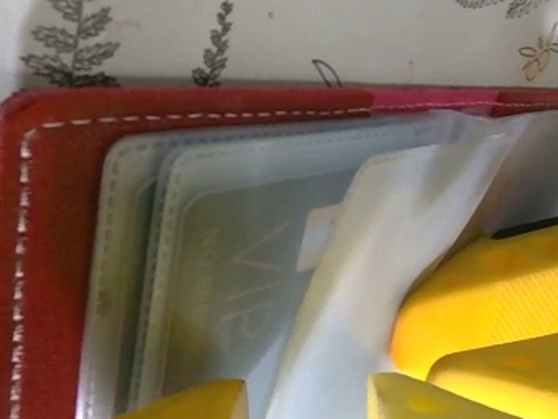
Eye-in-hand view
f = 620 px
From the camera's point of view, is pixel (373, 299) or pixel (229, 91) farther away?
pixel (373, 299)
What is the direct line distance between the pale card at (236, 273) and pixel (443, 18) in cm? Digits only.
5.9
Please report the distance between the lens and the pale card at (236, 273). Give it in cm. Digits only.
9.0
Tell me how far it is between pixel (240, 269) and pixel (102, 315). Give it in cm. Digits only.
2.0
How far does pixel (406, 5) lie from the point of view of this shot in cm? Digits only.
10.0
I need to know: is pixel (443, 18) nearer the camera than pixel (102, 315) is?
No.
